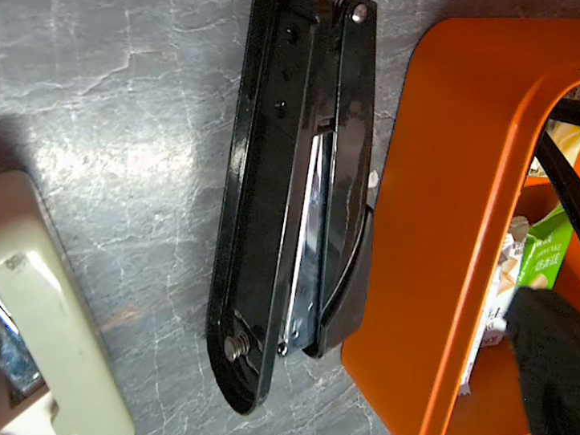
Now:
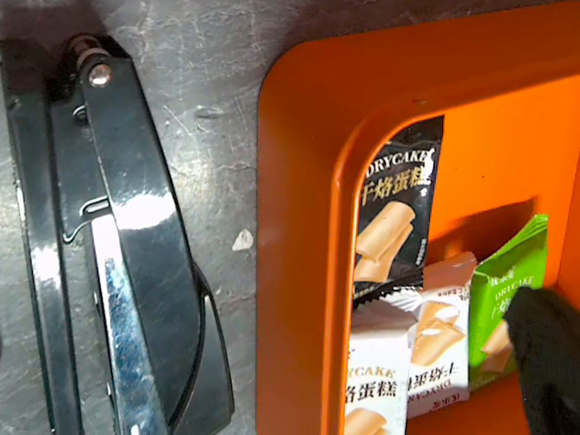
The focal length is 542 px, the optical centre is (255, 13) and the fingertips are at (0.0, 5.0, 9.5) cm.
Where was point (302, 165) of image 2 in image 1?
[467, 114]
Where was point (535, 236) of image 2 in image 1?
[562, 215]
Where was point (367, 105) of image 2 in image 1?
[536, 69]
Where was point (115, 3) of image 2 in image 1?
out of view
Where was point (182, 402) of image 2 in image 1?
[333, 305]
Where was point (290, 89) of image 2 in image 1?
[450, 53]
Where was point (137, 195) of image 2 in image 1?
[353, 119]
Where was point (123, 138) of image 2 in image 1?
[357, 69]
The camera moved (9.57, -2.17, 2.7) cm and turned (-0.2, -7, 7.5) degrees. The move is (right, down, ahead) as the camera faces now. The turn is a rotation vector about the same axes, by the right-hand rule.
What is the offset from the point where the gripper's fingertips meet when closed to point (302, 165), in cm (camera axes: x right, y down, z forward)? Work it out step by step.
In image 1: (467, 114)
Lens distortion: small
Without the rotation = (467, 114) rotated by (0.2, 7, -7.5) degrees = (560, 83)
Disparity in x = 560 - 302 = 258 px
Pixels from centre = 560 - 255 = 305 px
Depth = (focal length * move right - pixels from centre * move ahead) / disparity = (542 * 9.57 - 305 * 2.7) / 258 = (5186.94 - 823.5) / 258 = 4363.44 / 258 = 16.9 cm
Right of the camera: about 1.5 cm
Down from the camera: about 4.5 cm
Offset = (right, down, depth) - fingertips = (1.5, 4.5, 16.9) - (0.0, 5.0, 9.5) = (1.5, -0.5, 7.4) cm
Would the fingertips close on that exact spot? no
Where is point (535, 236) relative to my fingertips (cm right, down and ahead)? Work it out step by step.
In image 1: (562, 215)
Lens distortion: small
Without the rotation = (562, 215) rotated by (0.2, 7, -7.5) degrees = (683, 180)
Disparity in x = 683 - 535 = 148 px
Pixels from centre = 683 - 255 = 428 px
Depth = (focal length * move right - pixels from centre * move ahead) / disparity = (542 * 9.57 - 428 * 2.7) / 148 = (5186.94 - 1155.6) / 148 = 4031.34 / 148 = 27.2 cm
Right of the camera: about 14.1 cm
Down from the camera: about 10.5 cm
Offset = (right, down, depth) - fingertips = (14.1, 10.5, 27.2) - (0.0, 5.0, 9.5) = (14.1, 5.5, 17.7) cm
Would the fingertips close on that exact spot? no
